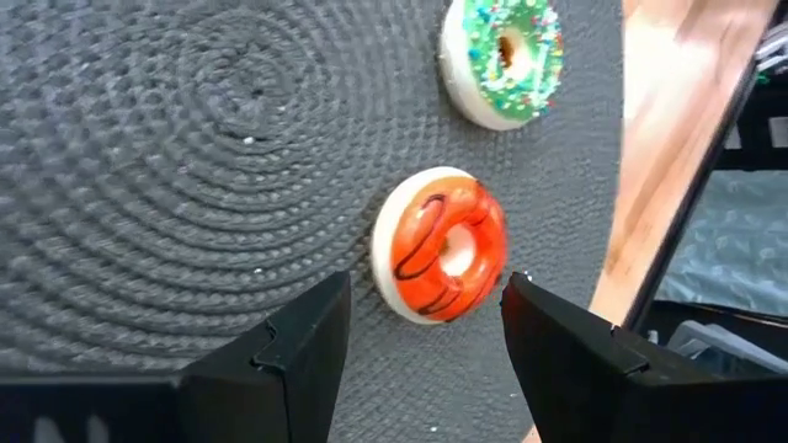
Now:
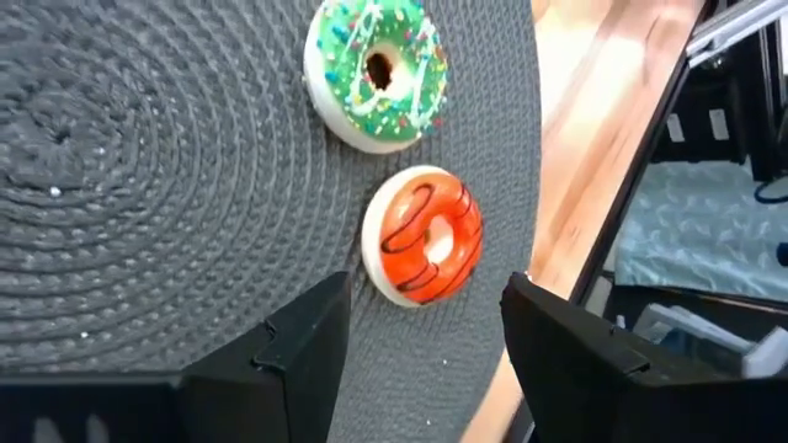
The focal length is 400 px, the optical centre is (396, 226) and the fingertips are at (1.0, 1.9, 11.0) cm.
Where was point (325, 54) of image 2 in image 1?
[470, 33]
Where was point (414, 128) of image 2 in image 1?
[533, 107]
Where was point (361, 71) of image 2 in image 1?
[496, 51]
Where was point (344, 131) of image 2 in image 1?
[473, 105]
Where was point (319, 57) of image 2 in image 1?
[463, 35]
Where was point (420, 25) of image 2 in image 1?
[543, 12]
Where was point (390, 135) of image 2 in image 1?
[512, 113]
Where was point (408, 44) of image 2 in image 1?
[532, 30]
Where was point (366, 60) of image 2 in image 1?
[496, 42]
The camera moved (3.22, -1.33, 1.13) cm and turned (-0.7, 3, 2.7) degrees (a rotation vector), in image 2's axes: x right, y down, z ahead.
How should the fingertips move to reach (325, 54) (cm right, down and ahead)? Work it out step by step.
Match in image 1: (470, 33)
Lens distortion: small
Without the rotation = (470, 33) rotated by (0.7, -3, -2.7) degrees = (440, 26)
Parallax in x = 440 - 325 = 115 px
Pixels from centre = 440 - 396 = 44 px
Depth = (focal length * move right - pixels from centre * move ahead) / parallax = (400 * 3.22 - 44 * 1.13) / 115 = (1288 - 49.72) / 115 = 1238.28 / 115 = 10.8 cm
Right of the camera = (x - centre x) * depth / focal length = (325 - 396) * 10.8 / 400 = -1.9 cm
Down from the camera = (y - centre y) * depth / focal length = (54 - 226) * 10.8 / 400 = -4.6 cm
Offset = (right, down, depth) - fingertips = (-1.9, -4.6, 10.8) - (1.0, 1.9, 11.0) = (-2.9, -6.5, -0.2) cm
Is that point where the fingertips would close? no
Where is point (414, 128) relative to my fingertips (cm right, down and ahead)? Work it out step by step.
Match in image 1: (533, 107)
Lens distortion: small
Without the rotation = (533, 107) rotated by (0.7, -3, -2.7) degrees = (505, 98)
Parallax in x = 505 - 414 = 91 px
Pixels from centre = 505 - 396 = 109 px
Depth = (focal length * move right - pixels from centre * move ahead) / parallax = (400 * 3.22 - 109 * 1.13) / 91 = (1288 - 123.17) / 91 = 1164.83 / 91 = 12.8 cm
Right of the camera = (x - centre x) * depth / focal length = (414 - 396) * 12.8 / 400 = 0.6 cm
Down from the camera = (y - centre y) * depth / focal length = (128 - 226) * 12.8 / 400 = -3.1 cm
Offset = (right, down, depth) - fingertips = (0.6, -3.1, 12.8) - (1.0, 1.9, 11.0) = (-0.4, -5.0, 1.8) cm
Is that point where the fingertips would close? no
